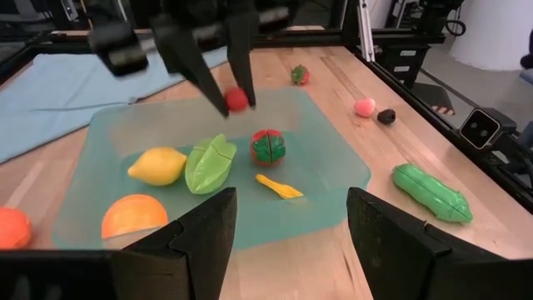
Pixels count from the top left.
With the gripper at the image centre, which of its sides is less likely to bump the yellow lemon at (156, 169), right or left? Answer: right
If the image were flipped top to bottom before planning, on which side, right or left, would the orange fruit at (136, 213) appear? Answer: left
